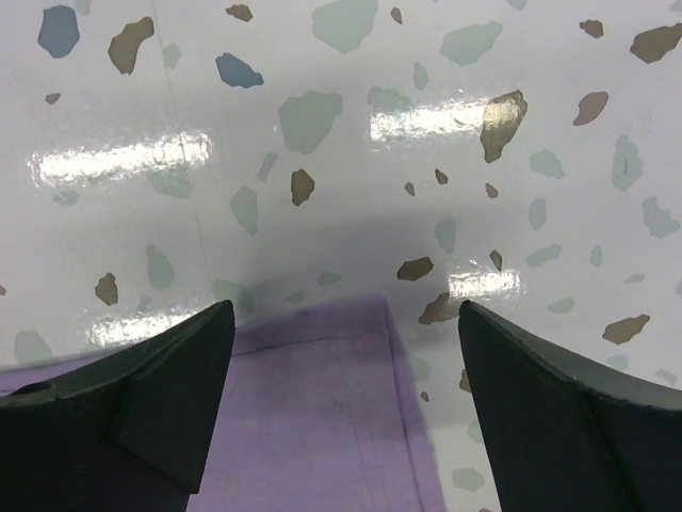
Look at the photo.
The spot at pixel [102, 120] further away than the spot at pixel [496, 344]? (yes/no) yes
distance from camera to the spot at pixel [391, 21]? 5.4 inches
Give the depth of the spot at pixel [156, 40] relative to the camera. 5.3 inches
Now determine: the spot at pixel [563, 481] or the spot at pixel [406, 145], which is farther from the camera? the spot at pixel [406, 145]
